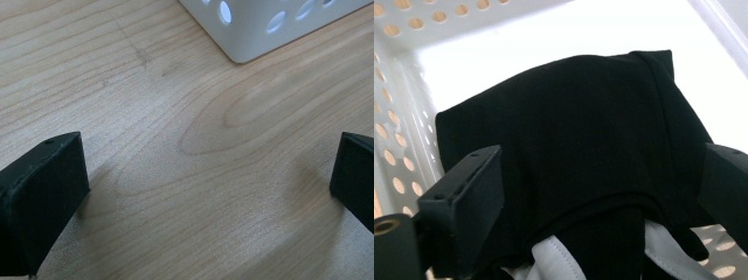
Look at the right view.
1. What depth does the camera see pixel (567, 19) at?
8.0 in
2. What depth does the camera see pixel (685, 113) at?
5.7 in
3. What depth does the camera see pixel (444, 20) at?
7.0 in
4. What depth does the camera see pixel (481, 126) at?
5.7 in
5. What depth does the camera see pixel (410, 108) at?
6.8 in
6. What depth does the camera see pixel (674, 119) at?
5.6 in
